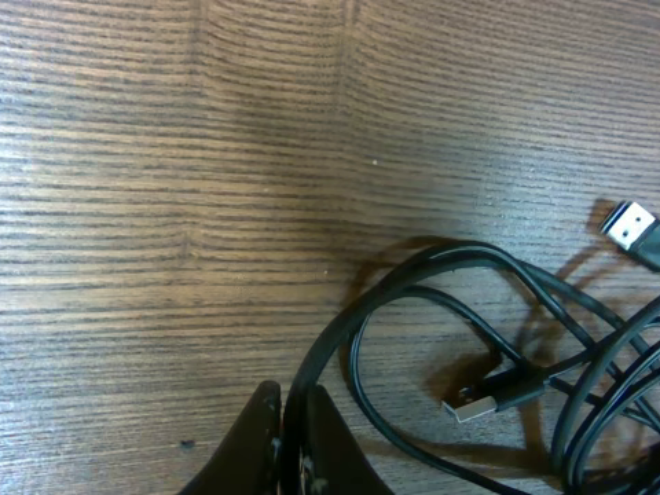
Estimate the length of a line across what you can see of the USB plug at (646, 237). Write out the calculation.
Physical size ≈ 1.5 cm
Edges: (632, 257), (659, 220)
Apparent size = sqrt((659 - 632)^2 + (257 - 220)^2) = 46 px
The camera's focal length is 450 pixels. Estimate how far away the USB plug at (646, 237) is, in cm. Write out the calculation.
Depth = focal length * physical size / apparent size = 450 * 1.5 / 46 = 14.7 cm
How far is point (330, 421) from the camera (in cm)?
7.4
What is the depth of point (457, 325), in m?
0.141
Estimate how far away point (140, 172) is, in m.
0.106
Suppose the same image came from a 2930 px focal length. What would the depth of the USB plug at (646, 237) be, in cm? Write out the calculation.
Depth = focal length * physical size / apparent size = 2930 * 1.5 / 46 = 95.5 cm
